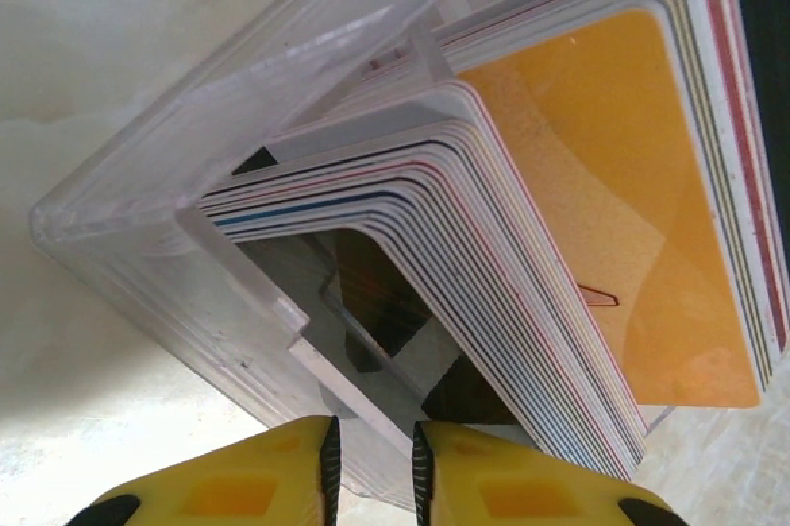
Question: Going by the picture from the wrist, should the gripper shift up or shift down to point at the credit cards at (532, 258)?
Answer: That's a move up.

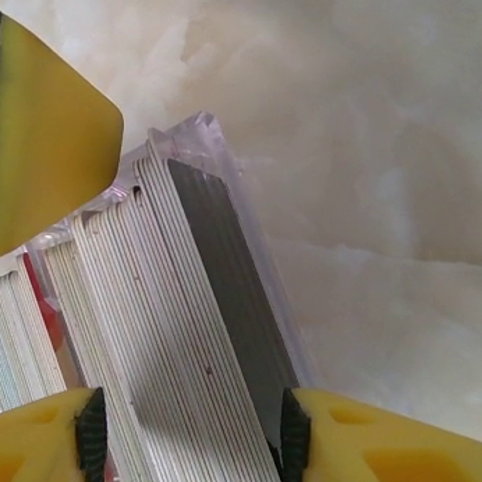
Question: Going by the picture from the wrist, should the gripper shift up or shift down to point at the credit cards at (191, 286)?
Answer: That's a move up.

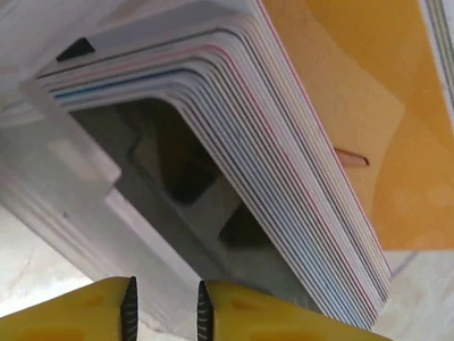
Question: Going by the picture from the wrist, should the gripper shift up or shift down to point at the credit cards at (286, 201)?
Answer: That's a move up.

